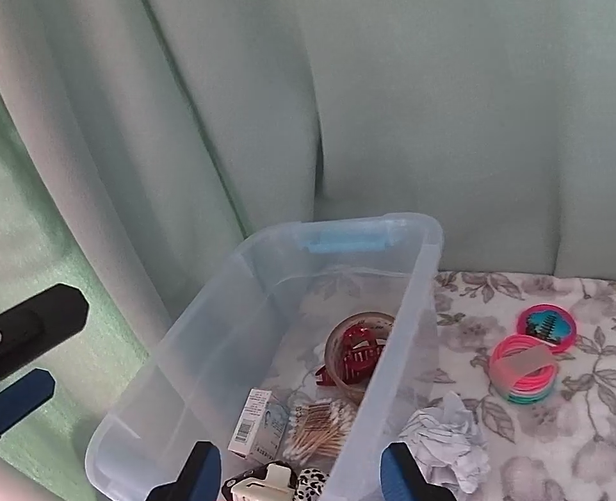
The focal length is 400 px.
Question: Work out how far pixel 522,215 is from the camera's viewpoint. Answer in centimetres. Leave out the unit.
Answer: 39.5

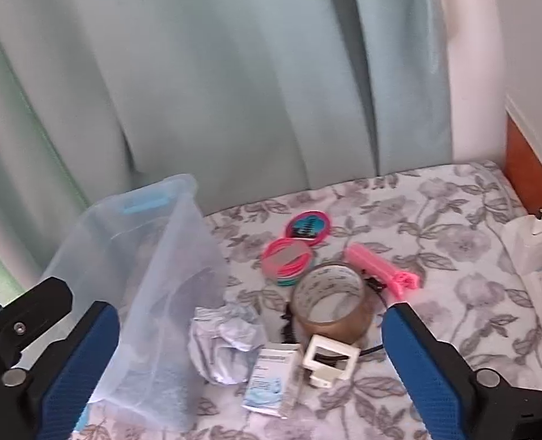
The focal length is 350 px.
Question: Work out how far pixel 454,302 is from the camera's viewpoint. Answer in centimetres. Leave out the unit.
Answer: 34.8

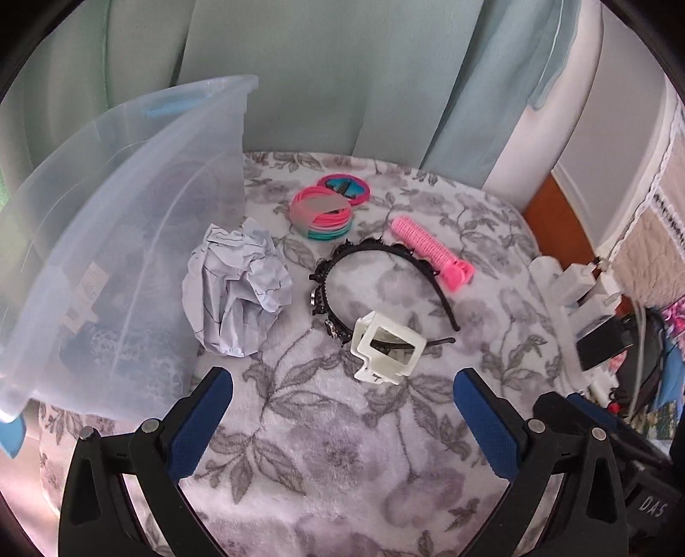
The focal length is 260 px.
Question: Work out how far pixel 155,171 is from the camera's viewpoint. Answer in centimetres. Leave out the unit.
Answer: 8.5

